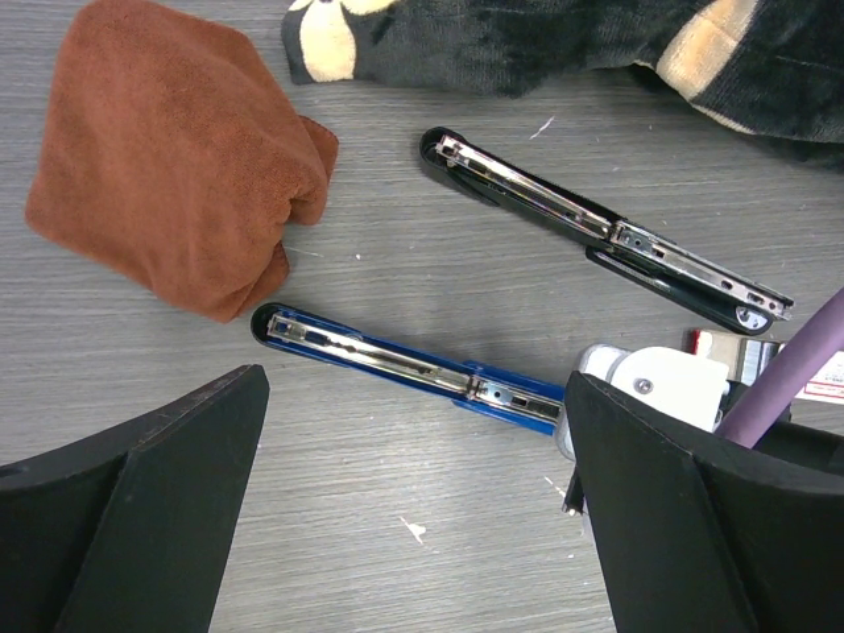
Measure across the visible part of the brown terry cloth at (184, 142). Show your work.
Real size: about 15.8 cm
Opposite edges: (117, 269), (242, 34)
Size in pixels = sqrt((242 - 117)^2 + (269 - 34)^2) = 266 px
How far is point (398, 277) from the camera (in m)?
0.349
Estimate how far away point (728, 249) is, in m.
0.385
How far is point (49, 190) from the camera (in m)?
0.281
